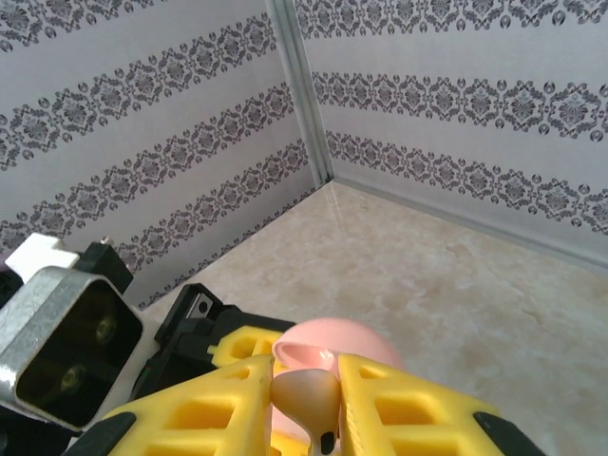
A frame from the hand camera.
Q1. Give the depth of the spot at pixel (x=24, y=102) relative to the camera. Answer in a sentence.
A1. The spot at pixel (x=24, y=102) has a depth from the camera of 53.7 centimeters.

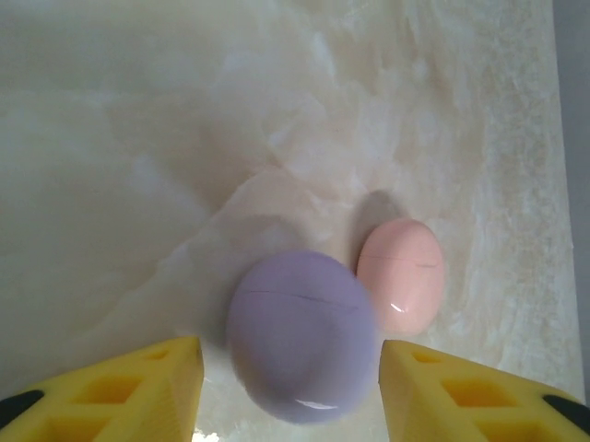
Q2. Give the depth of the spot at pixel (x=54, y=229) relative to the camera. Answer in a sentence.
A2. The spot at pixel (x=54, y=229) has a depth from the camera of 7.9 centimeters.

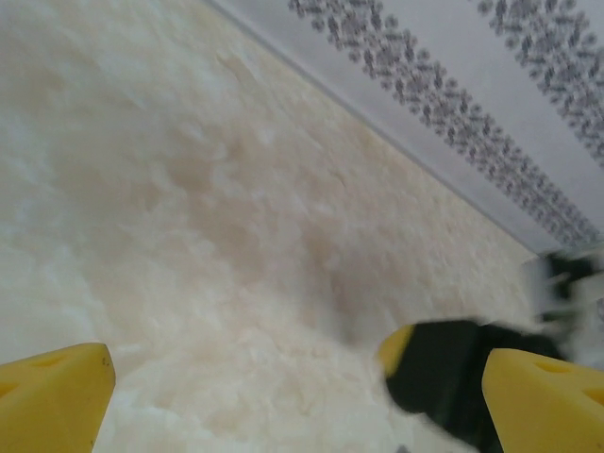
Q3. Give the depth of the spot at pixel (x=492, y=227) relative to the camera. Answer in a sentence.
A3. The spot at pixel (x=492, y=227) has a depth from the camera of 64.9 centimeters.

